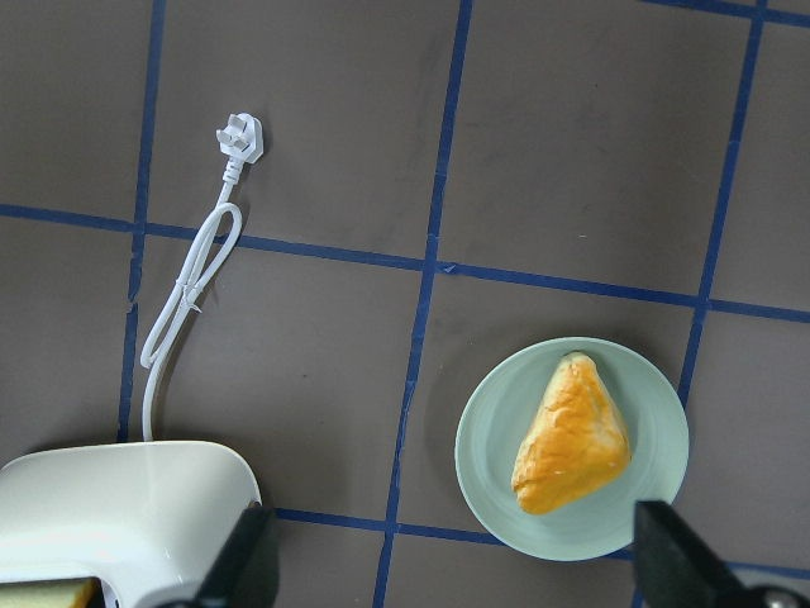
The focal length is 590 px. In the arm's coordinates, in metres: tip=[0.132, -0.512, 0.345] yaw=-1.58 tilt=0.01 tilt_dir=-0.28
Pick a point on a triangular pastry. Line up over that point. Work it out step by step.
Triangular pastry: at (575, 449)
Where the gripper would land: (422, 337)
Offset right in the picture ≈ 0.120 m
Offset up in the picture ≈ -0.085 m
Picture right, in the arm's axes = (cos(yaw), sin(yaw)) = (cos(-1.58), sin(-1.58)) = (-0.009, -1.000)
Picture up, in the arm's axes = (-sin(yaw), cos(yaw)) = (1.000, -0.009)
Move = offset right × picture right + offset up × picture up = 0.120 × (-0.009, -1.000) + (-0.085) × (1.000, -0.009) = (-0.086, -0.119) m
Target = tip + move = (0.132, -0.512) + (-0.086, -0.119) = (0.046, -0.631) m
Distance to move = √((-0.086)² + (-0.119)²) = 0.147 m
Already lined up (within 0.02 m)? 0.147 ≥ 0.02, so no
